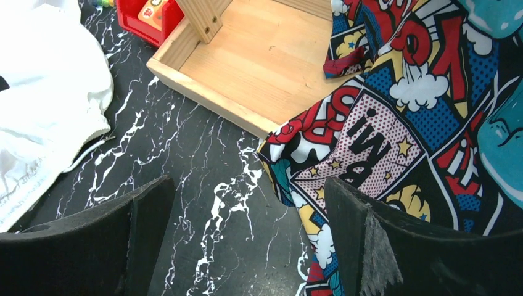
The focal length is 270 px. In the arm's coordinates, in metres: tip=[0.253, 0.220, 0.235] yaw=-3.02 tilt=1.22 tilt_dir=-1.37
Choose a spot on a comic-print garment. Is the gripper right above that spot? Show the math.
Comic-print garment: pixel (412, 132)
Spot straight below the gripper: (289, 218)
Error right in the image ≈ 0.125 m
Error up in the image ≈ 0.059 m
Image right, in the arm's axes = (cos(yaw), sin(yaw)) = (cos(-3.02), sin(-3.02)) = (-0.993, -0.121)
Image up, in the arm's axes = (-sin(yaw), cos(yaw)) = (0.121, -0.993)
Move = error right * image right + error up * image up = 0.125 * (-0.993, -0.121) + 0.059 * (0.121, -0.993) = (-0.117, -0.074) m
Target = tip + move = (0.253, 0.220) + (-0.117, -0.074) = (0.136, 0.146) m
Length of the move = sqrt((-0.117)^2 + (-0.074)^2) = 0.138 m
Lined up (within 0.02 m)? 0.138 >= 0.02, so no
